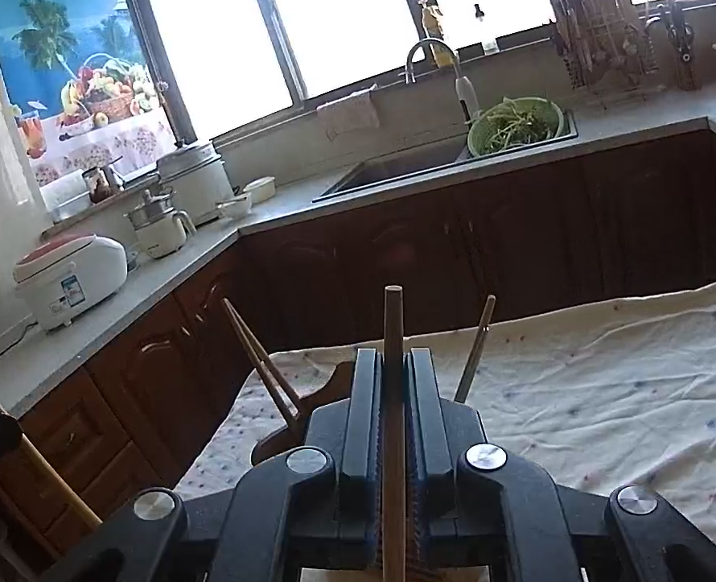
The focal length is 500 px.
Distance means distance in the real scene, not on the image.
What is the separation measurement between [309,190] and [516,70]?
855 mm

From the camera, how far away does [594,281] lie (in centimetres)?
125.4

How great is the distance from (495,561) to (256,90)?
235.9cm

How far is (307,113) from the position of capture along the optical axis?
191.9 centimetres

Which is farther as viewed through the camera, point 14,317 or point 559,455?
point 14,317

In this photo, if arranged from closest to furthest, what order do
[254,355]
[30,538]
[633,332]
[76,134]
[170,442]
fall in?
[254,355] → [633,332] → [30,538] → [170,442] → [76,134]

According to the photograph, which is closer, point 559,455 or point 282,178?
point 559,455

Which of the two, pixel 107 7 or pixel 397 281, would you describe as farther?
pixel 107 7

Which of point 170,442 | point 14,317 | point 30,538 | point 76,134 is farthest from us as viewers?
point 76,134

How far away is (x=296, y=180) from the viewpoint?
199.9 cm

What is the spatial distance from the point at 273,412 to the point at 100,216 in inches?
55.42

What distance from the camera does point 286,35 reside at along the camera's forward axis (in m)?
1.99

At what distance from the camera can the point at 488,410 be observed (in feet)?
1.65

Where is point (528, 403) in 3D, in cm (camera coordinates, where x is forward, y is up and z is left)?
(48.8, -12.1, -17.6)

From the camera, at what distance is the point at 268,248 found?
159.3cm

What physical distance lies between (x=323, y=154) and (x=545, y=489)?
6.520 feet

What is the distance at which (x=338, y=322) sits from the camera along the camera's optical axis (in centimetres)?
164.2

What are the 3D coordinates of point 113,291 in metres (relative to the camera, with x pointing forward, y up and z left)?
(1.353, -0.016, 0.727)

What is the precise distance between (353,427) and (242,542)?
0.03m

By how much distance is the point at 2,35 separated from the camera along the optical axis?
1.39 meters

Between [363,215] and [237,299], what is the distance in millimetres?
493

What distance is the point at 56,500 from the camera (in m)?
0.91

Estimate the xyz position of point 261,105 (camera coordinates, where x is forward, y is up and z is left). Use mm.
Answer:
(2183, 861, 465)
